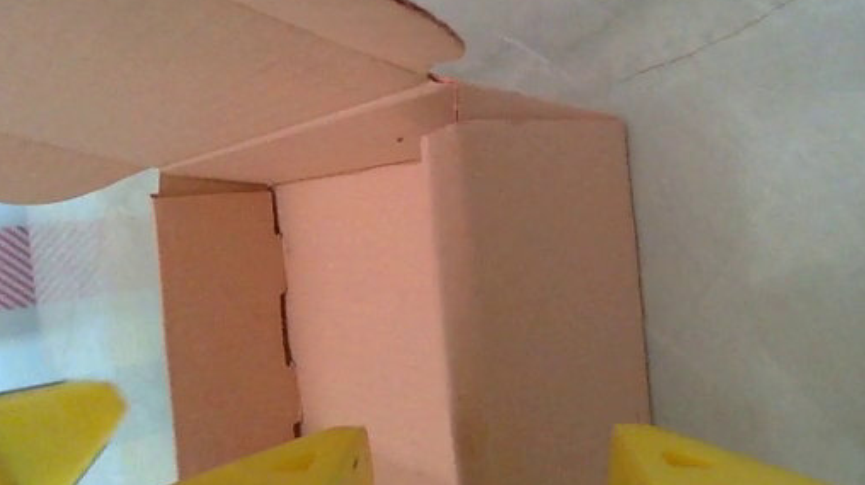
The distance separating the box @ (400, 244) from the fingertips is nine centimetres.
